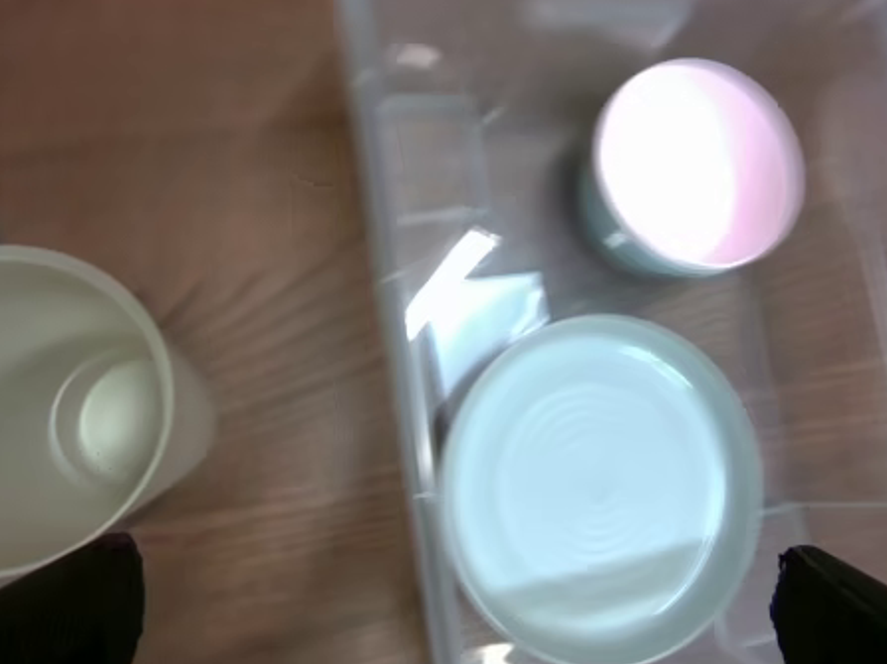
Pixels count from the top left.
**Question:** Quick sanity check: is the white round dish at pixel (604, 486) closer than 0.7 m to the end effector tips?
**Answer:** Yes.

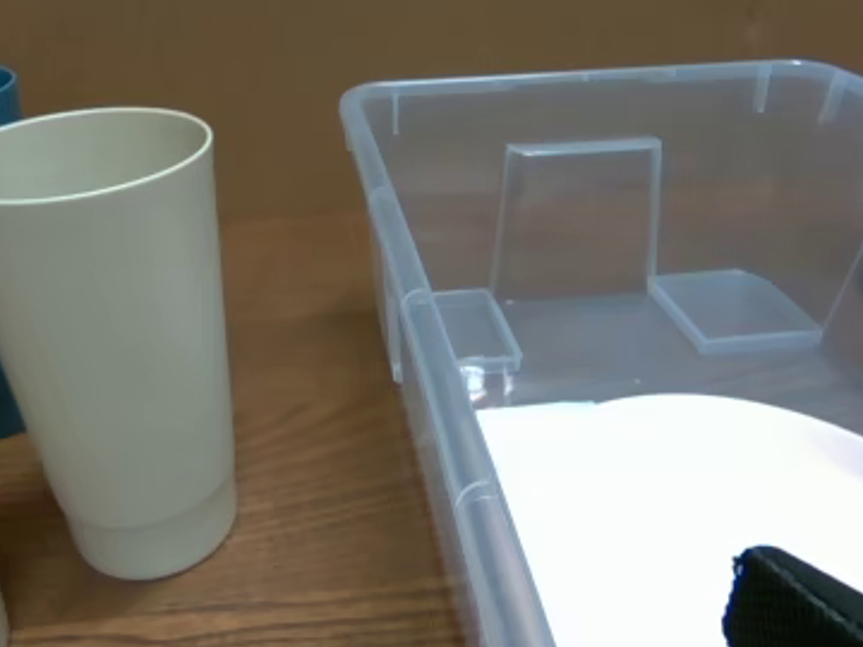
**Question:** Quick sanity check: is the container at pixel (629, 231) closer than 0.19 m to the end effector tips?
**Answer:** No.

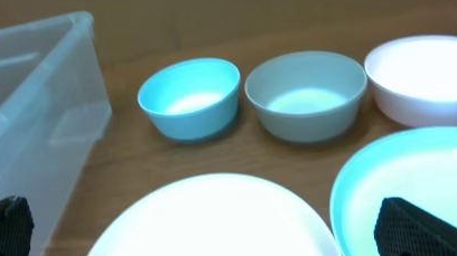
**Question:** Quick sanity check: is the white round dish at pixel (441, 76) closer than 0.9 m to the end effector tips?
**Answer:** Yes.

